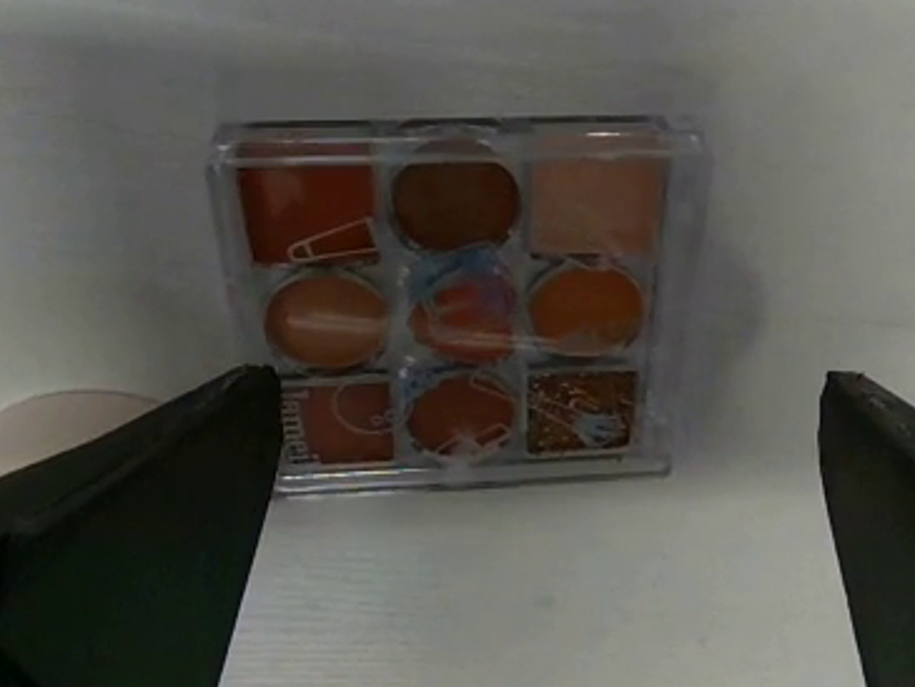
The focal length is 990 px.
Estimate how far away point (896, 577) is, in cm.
11.2
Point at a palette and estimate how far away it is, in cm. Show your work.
Pixel: (462, 289)
Edge pixels: (234, 309), (688, 299)
Apparent size = √((688 − 234)² + (309 − 299)²) = 454 px
Real size ≈ 7.2 cm
Distance from the camera = focal length × real size ÷ apparent size = 990 × 7.2 ÷ 454 = 15.7 cm
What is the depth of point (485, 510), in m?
0.19
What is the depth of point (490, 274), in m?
0.15
